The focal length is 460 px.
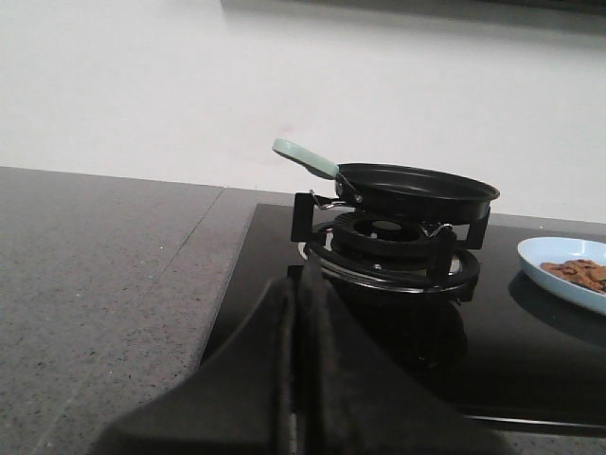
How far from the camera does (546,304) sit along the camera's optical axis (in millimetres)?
419

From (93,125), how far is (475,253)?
584mm

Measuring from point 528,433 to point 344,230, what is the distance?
0.237 m

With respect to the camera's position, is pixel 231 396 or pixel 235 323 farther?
pixel 235 323

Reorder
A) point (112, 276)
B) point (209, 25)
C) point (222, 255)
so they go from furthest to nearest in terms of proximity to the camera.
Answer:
point (209, 25)
point (222, 255)
point (112, 276)

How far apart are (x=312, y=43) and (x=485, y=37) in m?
0.255

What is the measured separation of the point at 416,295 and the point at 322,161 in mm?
143

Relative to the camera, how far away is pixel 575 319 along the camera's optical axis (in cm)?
39.4

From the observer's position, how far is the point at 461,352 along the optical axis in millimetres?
326

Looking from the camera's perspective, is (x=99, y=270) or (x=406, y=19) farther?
(x=406, y=19)

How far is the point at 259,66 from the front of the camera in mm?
702

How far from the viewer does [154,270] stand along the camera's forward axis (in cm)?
41.6

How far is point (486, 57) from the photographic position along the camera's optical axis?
70.1 cm

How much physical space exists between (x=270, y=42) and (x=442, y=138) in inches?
12.02

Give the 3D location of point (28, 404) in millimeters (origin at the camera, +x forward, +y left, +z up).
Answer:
(242, 143, -102)

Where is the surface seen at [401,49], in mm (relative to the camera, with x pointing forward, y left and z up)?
(697, -145, 234)

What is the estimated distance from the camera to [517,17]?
0.685m

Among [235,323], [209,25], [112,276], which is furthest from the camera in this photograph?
[209,25]

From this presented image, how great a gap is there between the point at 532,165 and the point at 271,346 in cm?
77.4

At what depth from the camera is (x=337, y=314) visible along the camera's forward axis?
9.3 centimetres

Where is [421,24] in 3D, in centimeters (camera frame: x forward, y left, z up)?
(68.7, -17.3, 26.8)

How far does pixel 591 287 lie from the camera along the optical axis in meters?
0.432

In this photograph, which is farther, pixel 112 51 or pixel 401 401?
pixel 112 51
